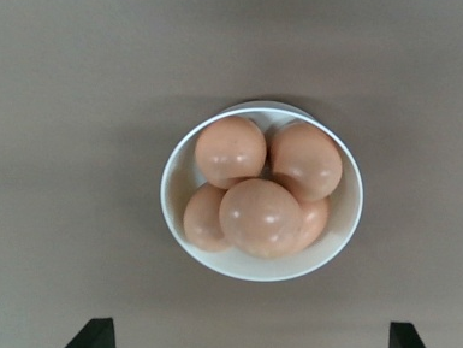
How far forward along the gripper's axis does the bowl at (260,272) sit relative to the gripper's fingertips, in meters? 0.134 m
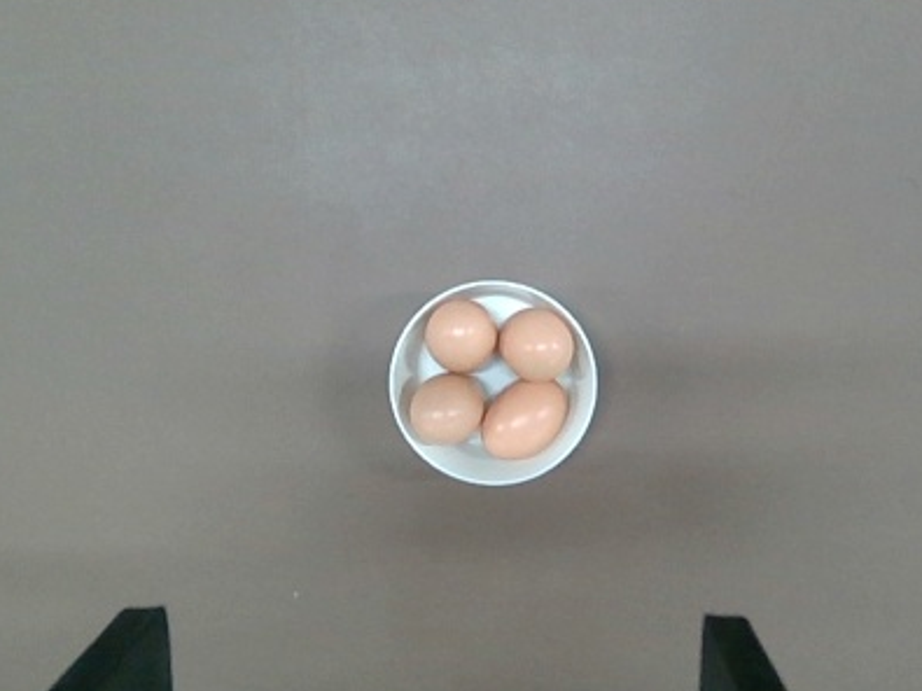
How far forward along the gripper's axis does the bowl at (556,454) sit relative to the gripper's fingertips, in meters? 0.356 m
